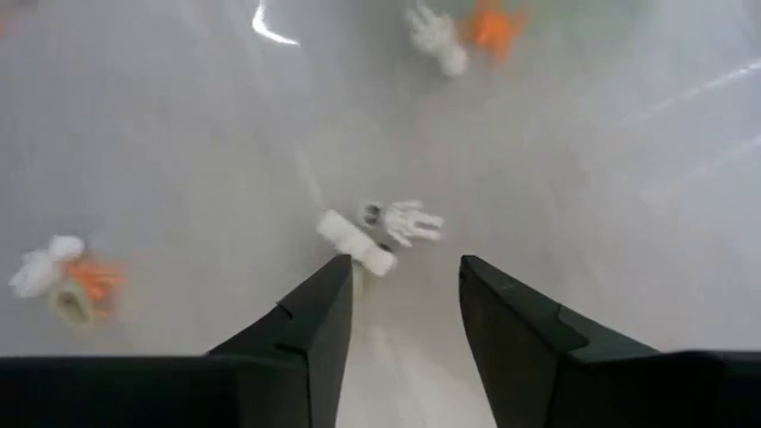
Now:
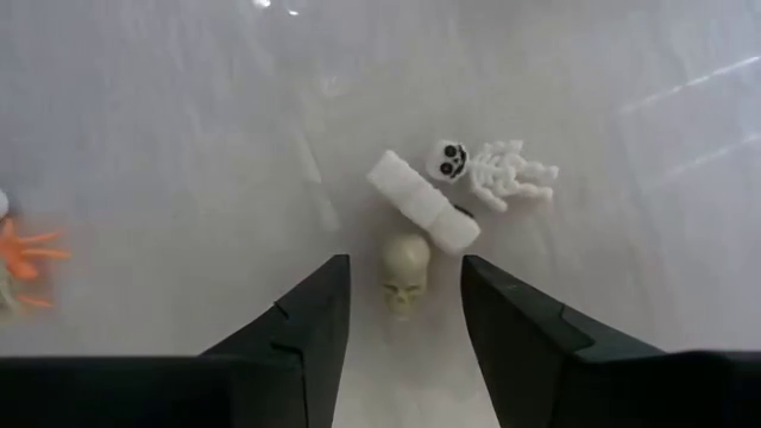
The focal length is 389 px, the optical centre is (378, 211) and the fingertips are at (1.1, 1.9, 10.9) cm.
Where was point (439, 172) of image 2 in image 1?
[364, 222]
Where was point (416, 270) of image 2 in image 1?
[356, 285]
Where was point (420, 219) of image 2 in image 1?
[353, 254]
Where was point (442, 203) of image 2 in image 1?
[368, 243]
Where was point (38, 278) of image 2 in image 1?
[106, 297]
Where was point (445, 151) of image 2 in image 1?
[366, 208]
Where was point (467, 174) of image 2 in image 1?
[382, 222]
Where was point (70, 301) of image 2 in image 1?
[131, 311]
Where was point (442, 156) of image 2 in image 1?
[365, 211]
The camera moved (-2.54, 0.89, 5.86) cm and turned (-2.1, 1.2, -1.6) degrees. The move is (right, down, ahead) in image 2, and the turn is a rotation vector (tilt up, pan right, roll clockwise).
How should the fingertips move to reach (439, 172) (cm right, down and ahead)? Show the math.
In image 1: (364, 222)
Lens distortion: small
With the camera's turn undone = (364, 222) rotated by (2.1, -1.2, 1.6) degrees = (356, 207)
Disparity in x = 356 - 439 = -83 px
Pixels from centre = 356 - 378 = -22 px
Depth = (focal length * move right - pixels from centre * move ahead) / disparity = (389 * (-2.54) - (-22) * 5.86) / (-83) = (-988.06 - (-128.92)) / (-83) = -859.14 / (-83) = 10.4 cm
Right of the camera = (x - centre x) * depth / focal length = (439 - 378) * 10.4 / 389 = 1.6 cm
Down from the camera = (y - centre y) * depth / focal length = (172 - 211) * 10.4 / 389 = -1.0 cm
Offset = (right, down, depth) - fingertips = (1.6, -1.0, 10.4) - (1.1, 1.9, 10.9) = (0.5, -2.9, -0.5) cm
If I closed now, would that point be between the fingertips? no
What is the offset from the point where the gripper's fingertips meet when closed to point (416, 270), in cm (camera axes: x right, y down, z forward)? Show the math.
In image 1: (356, 285)
Lens distortion: small
With the camera's turn undone = (356, 285) rotated by (2.1, -1.2, 1.6) degrees = (346, 270)
Disparity in x = 346 - 416 = -70 px
Pixels from centre = 346 - 378 = -32 px
Depth = (focal length * move right - pixels from centre * move ahead) / disparity = (389 * (-2.54) - (-32) * 5.86) / (-70) = (-988.06 - (-187.52)) / (-70) = -800.54 / (-70) = 11.4 cm
Right of the camera = (x - centre x) * depth / focal length = (416 - 378) * 11.4 / 389 = 1.1 cm
Down from the camera = (y - centre y) * depth / focal length = (270 - 211) * 11.4 / 389 = 1.7 cm
Offset = (right, down, depth) - fingertips = (1.1, 1.7, 11.4) - (1.1, 1.9, 10.9) = (0.0, -0.2, 0.5) cm
If I closed now, would that point be between the fingertips? maybe
